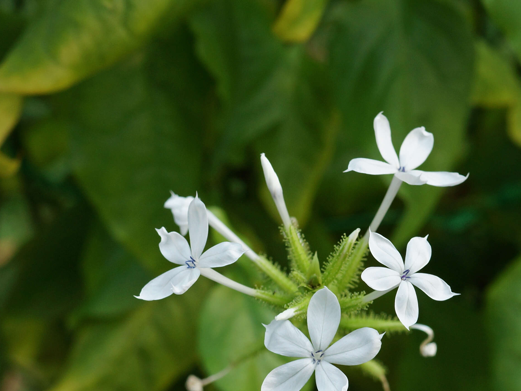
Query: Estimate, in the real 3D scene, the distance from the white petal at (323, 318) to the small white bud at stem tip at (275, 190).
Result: Around 3.7 centimeters, point to point.
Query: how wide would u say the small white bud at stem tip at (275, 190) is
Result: It's about 0.3 centimeters across.
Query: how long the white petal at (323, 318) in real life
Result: Roughly 1.0 centimeters at its longest.
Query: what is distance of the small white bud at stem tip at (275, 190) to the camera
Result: The depth is 16.9 centimeters.
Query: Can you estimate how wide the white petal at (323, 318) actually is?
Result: 0.6 centimeters, roughly.
